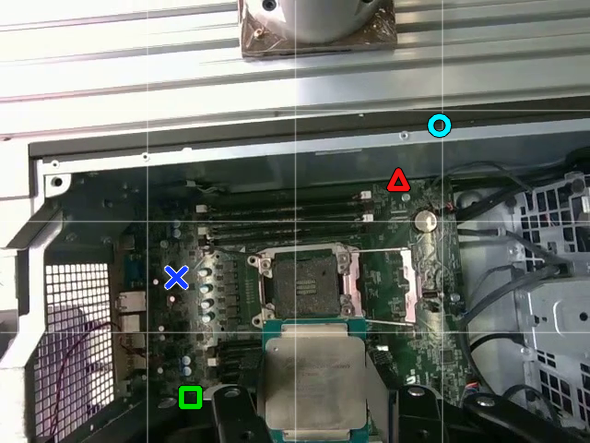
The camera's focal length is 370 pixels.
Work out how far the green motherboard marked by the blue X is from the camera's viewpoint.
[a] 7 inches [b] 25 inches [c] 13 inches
c
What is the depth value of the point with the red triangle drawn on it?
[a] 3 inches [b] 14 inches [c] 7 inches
b
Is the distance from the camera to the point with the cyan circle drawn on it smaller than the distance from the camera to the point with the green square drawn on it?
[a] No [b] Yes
b
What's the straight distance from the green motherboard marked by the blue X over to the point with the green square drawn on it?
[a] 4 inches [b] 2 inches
a
